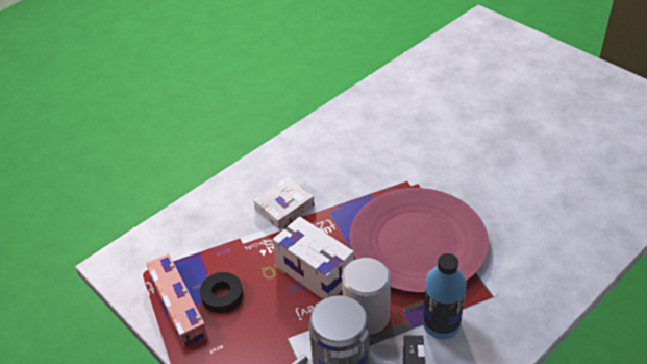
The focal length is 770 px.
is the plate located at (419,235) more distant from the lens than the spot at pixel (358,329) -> yes
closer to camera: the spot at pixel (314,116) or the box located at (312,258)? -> the box located at (312,258)
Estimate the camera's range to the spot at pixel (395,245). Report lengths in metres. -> about 1.35 metres
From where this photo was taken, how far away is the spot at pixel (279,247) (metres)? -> about 1.29 metres
